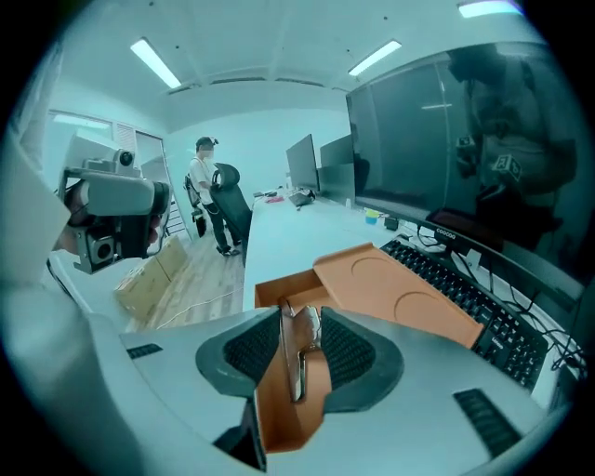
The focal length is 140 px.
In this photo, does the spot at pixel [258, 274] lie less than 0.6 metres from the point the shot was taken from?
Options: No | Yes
Yes

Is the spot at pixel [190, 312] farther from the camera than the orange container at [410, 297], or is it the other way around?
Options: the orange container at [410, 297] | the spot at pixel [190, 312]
the spot at pixel [190, 312]

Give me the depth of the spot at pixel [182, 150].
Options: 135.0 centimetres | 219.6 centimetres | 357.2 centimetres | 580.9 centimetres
219.6 centimetres

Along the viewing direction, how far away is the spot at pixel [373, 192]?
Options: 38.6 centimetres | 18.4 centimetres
38.6 centimetres

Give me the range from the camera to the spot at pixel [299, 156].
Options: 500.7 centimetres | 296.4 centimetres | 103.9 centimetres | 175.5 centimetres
103.9 centimetres

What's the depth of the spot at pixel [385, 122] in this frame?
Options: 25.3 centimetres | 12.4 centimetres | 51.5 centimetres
25.3 centimetres

